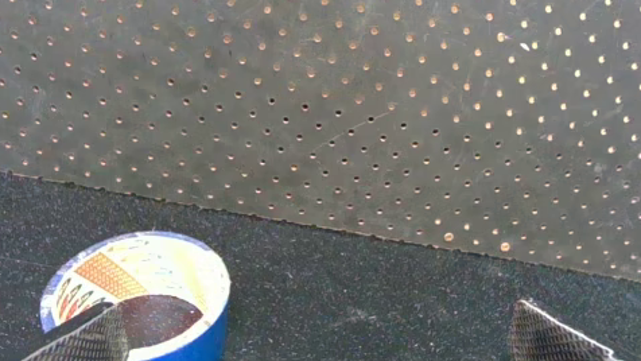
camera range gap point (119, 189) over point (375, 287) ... 5.6 cm
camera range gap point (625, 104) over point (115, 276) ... 7.5 cm
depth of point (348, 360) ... 26.4 cm
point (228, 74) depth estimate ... 33.4 cm
